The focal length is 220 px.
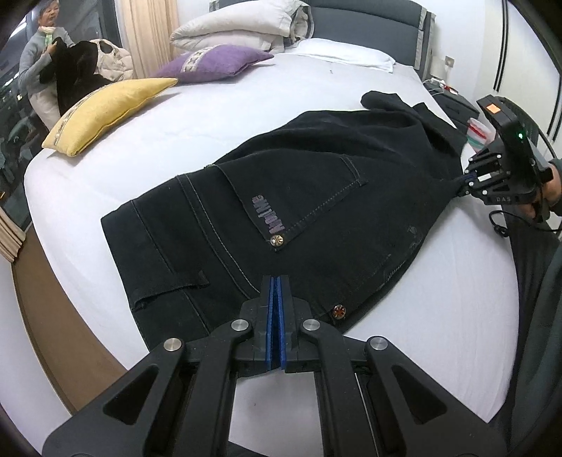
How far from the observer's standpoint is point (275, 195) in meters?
0.197

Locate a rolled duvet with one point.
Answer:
(242, 27)

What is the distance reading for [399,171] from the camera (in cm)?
22.3

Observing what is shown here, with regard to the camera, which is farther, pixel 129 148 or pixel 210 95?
pixel 210 95

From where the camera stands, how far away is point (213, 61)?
56.4 centimetres

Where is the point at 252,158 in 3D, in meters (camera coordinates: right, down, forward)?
(-0.025, -0.073, 0.214)

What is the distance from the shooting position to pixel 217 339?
0.068 m

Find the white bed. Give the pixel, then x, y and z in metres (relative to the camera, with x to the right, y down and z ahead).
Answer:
(197, 127), at (-0.151, -0.195, 0.365)

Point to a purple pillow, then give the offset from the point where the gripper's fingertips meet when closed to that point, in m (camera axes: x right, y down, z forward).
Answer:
(214, 63), offset (-0.211, -0.601, 0.432)

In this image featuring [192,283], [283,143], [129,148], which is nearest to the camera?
[192,283]

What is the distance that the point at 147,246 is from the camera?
0.161m

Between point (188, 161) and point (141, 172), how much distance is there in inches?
3.19

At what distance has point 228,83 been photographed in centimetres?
57.3

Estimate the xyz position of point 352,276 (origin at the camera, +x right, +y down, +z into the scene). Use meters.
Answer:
(0.060, 0.037, 0.160)

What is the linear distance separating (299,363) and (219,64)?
80.8 centimetres

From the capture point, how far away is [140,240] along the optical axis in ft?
0.535

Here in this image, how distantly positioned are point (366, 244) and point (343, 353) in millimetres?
130

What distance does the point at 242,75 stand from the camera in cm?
64.2

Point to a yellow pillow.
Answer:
(105, 109)

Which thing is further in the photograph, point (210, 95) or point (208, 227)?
point (210, 95)

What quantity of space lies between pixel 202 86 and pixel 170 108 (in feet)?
0.609

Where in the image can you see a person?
[38, 59]
